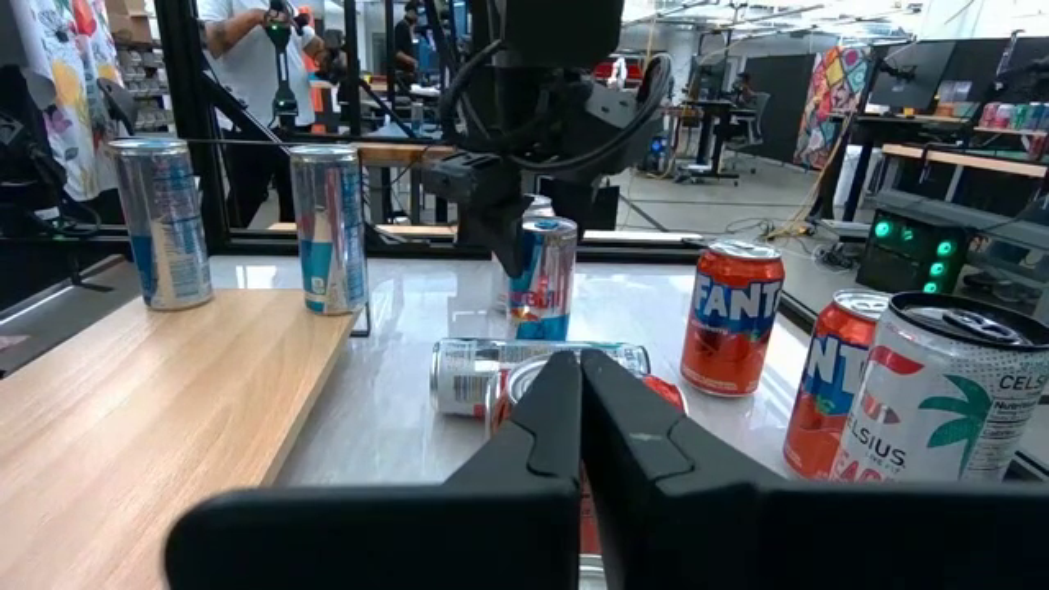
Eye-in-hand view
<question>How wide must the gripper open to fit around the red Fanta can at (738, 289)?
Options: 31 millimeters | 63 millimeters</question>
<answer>63 millimeters</answer>
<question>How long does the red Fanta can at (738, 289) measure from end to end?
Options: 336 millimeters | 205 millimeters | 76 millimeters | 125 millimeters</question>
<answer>125 millimeters</answer>
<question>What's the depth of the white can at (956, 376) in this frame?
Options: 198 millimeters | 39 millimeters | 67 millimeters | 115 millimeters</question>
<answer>198 millimeters</answer>
